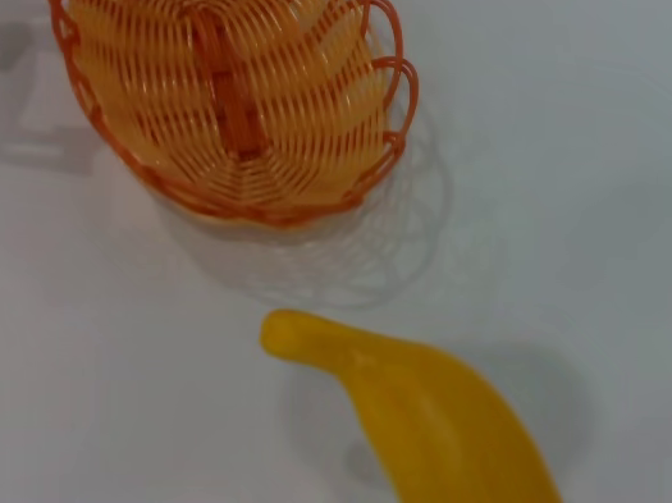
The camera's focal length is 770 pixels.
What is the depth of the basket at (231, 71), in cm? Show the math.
Actual size: about 12.2 cm
Edge pixels: (65, 58), (403, 58)
Size in the image = 403 - 65 = 338 px
Distance from the camera = focal length * actual size / size in the image = 770 * 12.2 / 338 = 27.8 cm
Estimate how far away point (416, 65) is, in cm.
33.0
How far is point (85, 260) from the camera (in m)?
0.266
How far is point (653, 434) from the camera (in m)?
0.256
